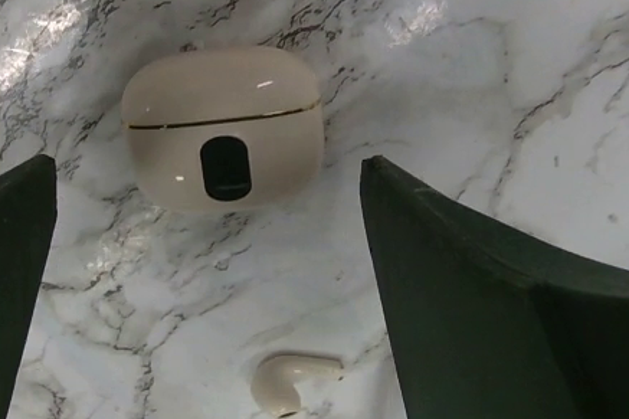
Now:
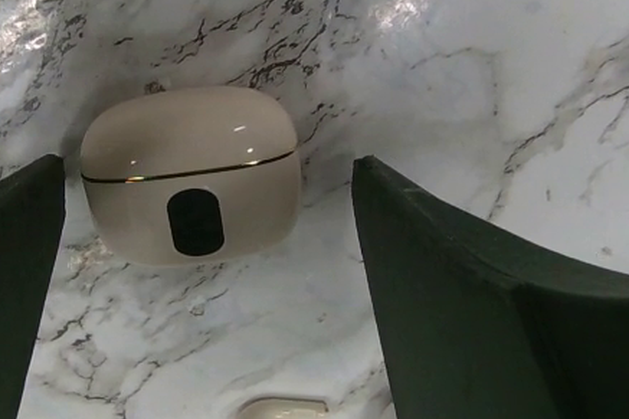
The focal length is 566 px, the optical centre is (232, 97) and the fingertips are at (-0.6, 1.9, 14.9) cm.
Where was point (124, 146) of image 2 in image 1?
[161, 97]
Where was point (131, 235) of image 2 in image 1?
[166, 178]
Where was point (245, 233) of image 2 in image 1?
[270, 181]
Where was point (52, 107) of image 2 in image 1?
[95, 65]
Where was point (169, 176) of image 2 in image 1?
[202, 123]
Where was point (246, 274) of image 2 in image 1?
[269, 230]
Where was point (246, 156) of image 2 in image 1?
[274, 107]
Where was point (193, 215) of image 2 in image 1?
[223, 160]
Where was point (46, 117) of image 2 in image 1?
[89, 74]
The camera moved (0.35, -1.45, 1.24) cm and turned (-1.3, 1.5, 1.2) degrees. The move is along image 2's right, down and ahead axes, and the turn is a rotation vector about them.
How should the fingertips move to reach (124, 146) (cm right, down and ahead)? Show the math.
Same point in image 1: (161, 97)
Lens distortion: small
Corrected for the turn = (161, 97) rotated by (1.3, -1.5, -1.2) degrees = (146, 86)
Parallax in y = 86 − 146 = -60 px
Pixels from centre = 86 − 97 = -11 px
Depth = (focal length × move down − pixels from centre × move ahead) ÷ parallax = (566 × (-1.45) − (-11) × 1.24) ÷ (-60) = (-820.7 − (-13.64)) ÷ (-60) = -807.06 ÷ (-60) = 13.5 cm
Right of the camera = (x − centre x) × depth ÷ focal length = (124 − 232) × 13.5 ÷ 566 = -2.6 cm
Down from the camera = (y − centre y) × depth ÷ focal length = (146 − 97) × 13.5 ÷ 566 = 1.2 cm
Offset = (right, down, depth) − fingertips = (-2.6, 1.2, 13.5) − (-0.6, 1.9, 14.9) = (-2.0, -0.7, -1.4) cm
Between the fingers? maybe
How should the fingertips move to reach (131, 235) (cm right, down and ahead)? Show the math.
Same point in image 1: (166, 178)
Lens distortion: small
Corrected for the turn = (166, 178) rotated by (1.3, -1.5, -1.2) degrees = (153, 167)
Parallax in y = 167 − 235 = -68 px
Pixels from centre = 167 − 97 = 70 px
Depth = (focal length × move down − pixels from centre × move ahead) ÷ parallax = (566 × (-1.45) − 70 × 1.24) ÷ (-68) = (-820.7 − 86.8) ÷ (-68) = -907.5 ÷ (-68) = 13.3 cm
Right of the camera = (x − centre x) × depth ÷ focal length = (131 − 232) × 13.3 ÷ 566 = -2.4 cm
Down from the camera = (y − centre y) × depth ÷ focal length = (235 − 97) × 13.3 ÷ 566 = 3.2 cm
Offset = (right, down, depth) − fingertips = (-2.4, 3.2, 13.3) − (-0.6, 1.9, 14.9) = (-1.8, 1.3, -1.6) cm
Between the fingers? yes
